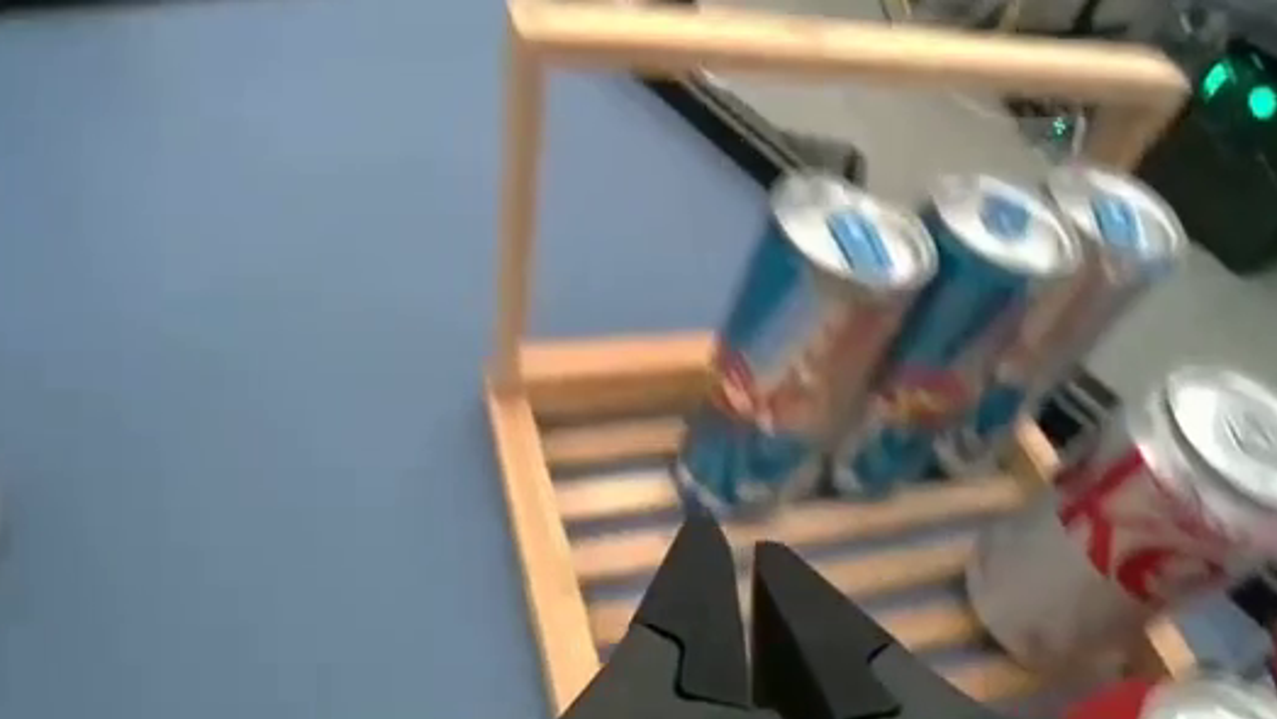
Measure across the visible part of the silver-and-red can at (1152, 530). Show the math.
Actual span ≈ 5.4 cm
Opposite edges: (1089, 450), (1201, 591)
Span in the image = √((1201 - 1089)² + (591 - 450)²) = 180 px
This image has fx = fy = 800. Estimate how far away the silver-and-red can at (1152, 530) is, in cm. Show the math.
Depth = focal length · actual span / span in the image = 800 · 5.4 / 180 = 24.0 cm
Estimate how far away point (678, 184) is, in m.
0.48
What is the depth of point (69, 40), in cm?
44.0
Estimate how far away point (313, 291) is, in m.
0.36
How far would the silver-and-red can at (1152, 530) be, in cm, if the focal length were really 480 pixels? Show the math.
Depth = focal length · actual span / span in the image = 480 · 5.4 / 180 = 14.4 cm
